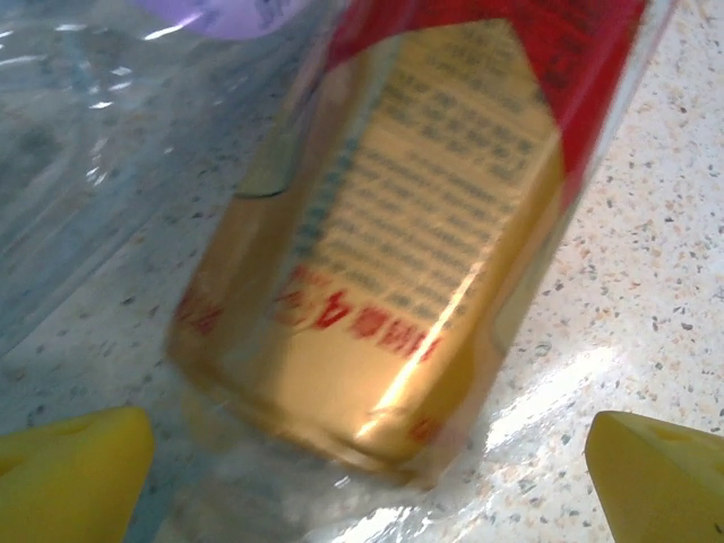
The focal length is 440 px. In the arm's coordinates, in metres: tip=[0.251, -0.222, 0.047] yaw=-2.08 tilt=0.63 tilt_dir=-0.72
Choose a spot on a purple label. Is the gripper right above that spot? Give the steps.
Purple label: at (224, 19)
Where the gripper would land: (367, 432)
Error right in the image ≈ -0.040 m
Error up in the image ≈ 0.117 m
Image right, in the arm's axes = (cos(yaw), sin(yaw)) = (cos(-2.08), sin(-2.08)) = (-0.487, -0.873)
Image up, in the arm's axes = (-sin(yaw), cos(yaw)) = (0.873, -0.487)
Move = error right * image right + error up * image up = -0.040 * (-0.487, -0.873) + 0.117 * (0.873, -0.487) = (0.122, -0.022) m
New position = tip + move = (0.251, -0.222) + (0.122, -0.022) = (0.373, -0.244) m
Distance to move = sqrt(0.122^2 + (-0.022)^2) = 0.124 m
Lined up (within 0.02 m)? 0.124 >= 0.02, so no
